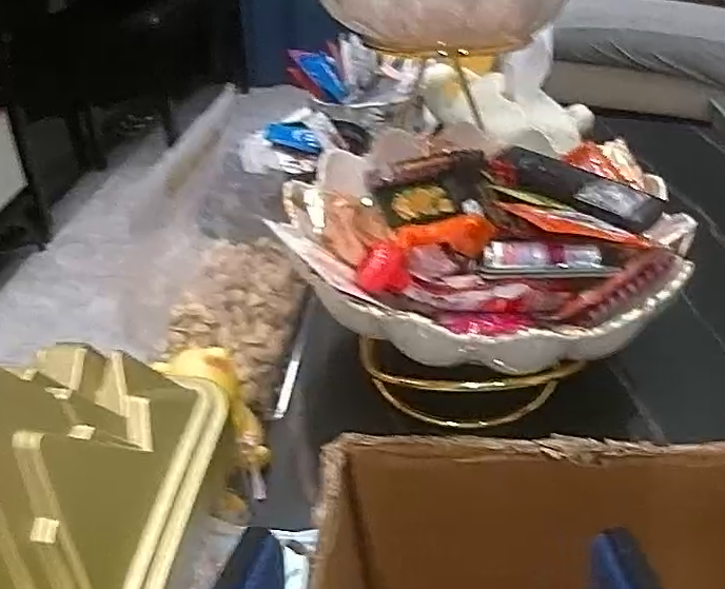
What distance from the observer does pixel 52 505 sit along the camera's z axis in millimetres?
209

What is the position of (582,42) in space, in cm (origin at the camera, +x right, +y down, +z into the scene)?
(56.0, -68.5, 156.6)

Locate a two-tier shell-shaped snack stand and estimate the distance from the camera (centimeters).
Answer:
[495, 248], 37.7 centimeters

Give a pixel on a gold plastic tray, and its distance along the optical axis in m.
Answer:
(44, 535), 0.204 m

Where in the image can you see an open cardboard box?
(446, 501)

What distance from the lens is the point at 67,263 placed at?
1.473 meters

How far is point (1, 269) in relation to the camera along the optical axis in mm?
1469

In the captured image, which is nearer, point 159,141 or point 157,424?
point 157,424

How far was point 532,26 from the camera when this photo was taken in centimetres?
40.7

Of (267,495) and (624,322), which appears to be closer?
(624,322)

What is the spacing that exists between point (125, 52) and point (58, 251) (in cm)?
60.7

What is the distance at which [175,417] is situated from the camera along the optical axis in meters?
0.286

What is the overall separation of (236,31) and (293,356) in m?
2.176

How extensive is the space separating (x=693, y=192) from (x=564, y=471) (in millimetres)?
608

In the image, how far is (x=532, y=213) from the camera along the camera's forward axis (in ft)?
1.282

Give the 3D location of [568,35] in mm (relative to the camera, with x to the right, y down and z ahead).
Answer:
(524, -704, 1570)

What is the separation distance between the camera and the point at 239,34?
93.04 inches

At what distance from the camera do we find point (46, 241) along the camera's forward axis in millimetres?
1558

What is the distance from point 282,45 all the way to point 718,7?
1.534 meters
